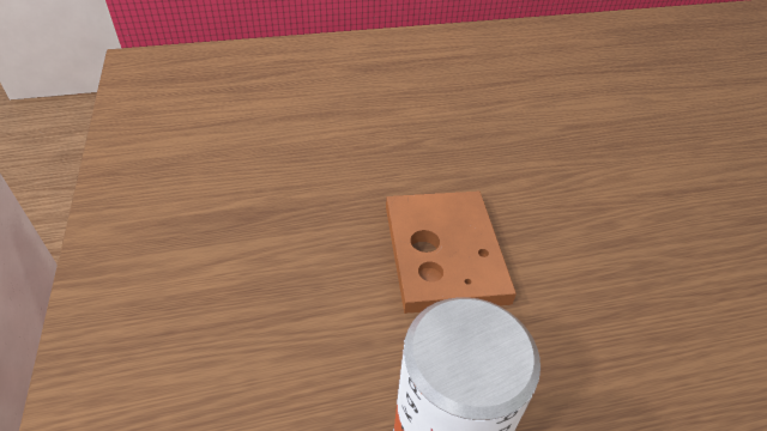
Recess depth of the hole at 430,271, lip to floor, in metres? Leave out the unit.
0.008
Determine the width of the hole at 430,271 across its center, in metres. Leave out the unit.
0.020
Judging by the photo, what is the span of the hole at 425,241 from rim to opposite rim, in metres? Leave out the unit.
0.025
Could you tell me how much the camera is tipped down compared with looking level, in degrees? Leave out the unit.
46
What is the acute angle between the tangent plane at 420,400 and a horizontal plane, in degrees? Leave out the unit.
89
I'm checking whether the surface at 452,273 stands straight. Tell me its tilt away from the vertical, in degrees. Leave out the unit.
90
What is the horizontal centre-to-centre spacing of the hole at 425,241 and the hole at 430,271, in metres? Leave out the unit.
0.032
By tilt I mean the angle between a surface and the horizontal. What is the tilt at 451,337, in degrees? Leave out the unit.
0
